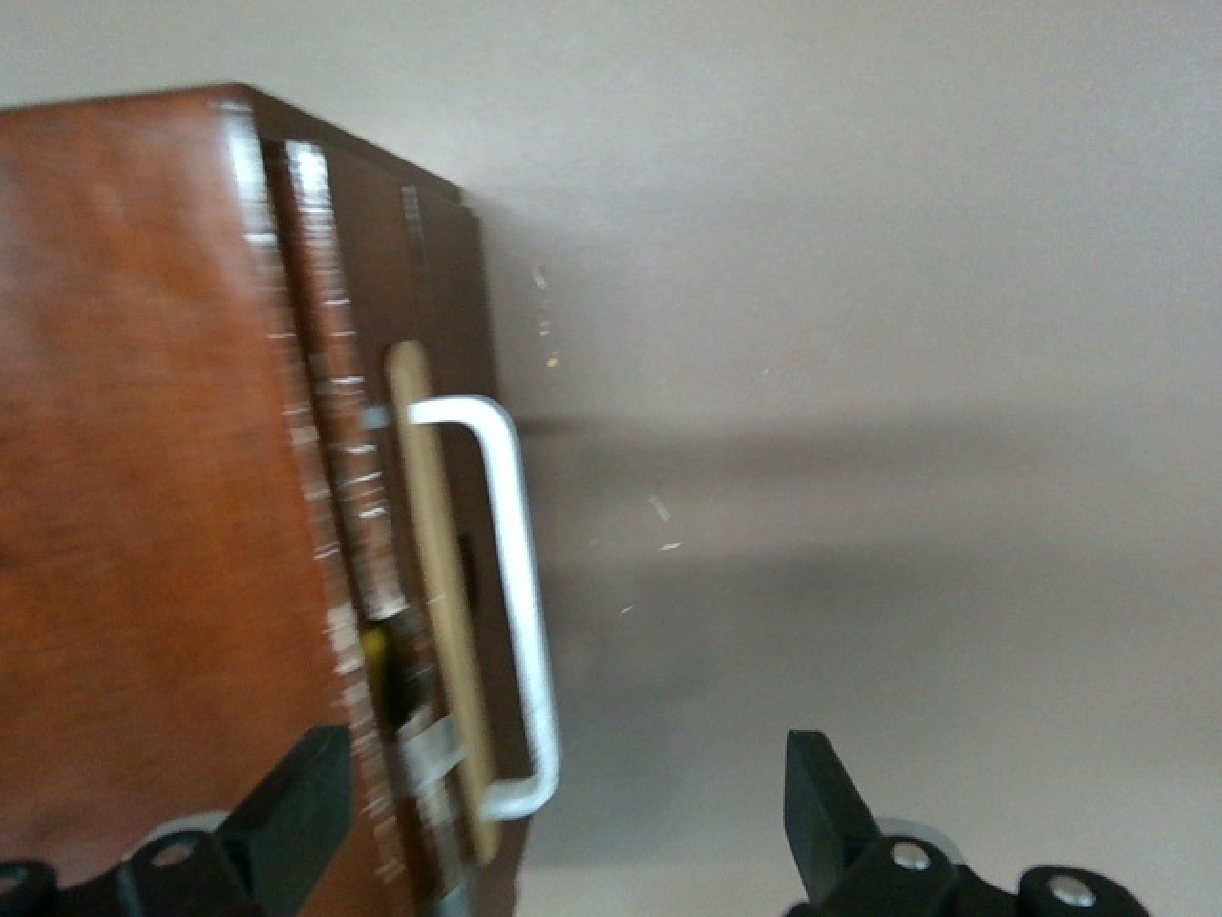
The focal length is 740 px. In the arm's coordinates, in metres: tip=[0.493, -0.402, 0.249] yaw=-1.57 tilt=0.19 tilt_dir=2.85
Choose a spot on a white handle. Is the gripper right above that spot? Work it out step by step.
White handle: at (510, 797)
Going straight down, the gripper lands at: (623, 453)
Error right in the picture ≈ -0.037 m
Error up in the picture ≈ -0.092 m
Picture right, in the arm's axes = (cos(yaw), sin(yaw)) = (cos(-1.57), sin(-1.57)) = (0.001, -1.000)
Picture up, in the arm's axes = (-sin(yaw), cos(yaw)) = (1.000, 0.001)
Move = error right × picture right + error up × picture up = -0.037 × (0.001, -1.000) + (-0.092) × (1.000, 0.001) = (-0.092, 0.037) m
Target = tip + move = (0.493, -0.402) + (-0.092, 0.037) = (0.401, -0.365) m
Length of the move = √((-0.092)² + 0.037²) = 0.099 m
Lined up (within 0.02 m)? 0.099 ≥ 0.02, so no
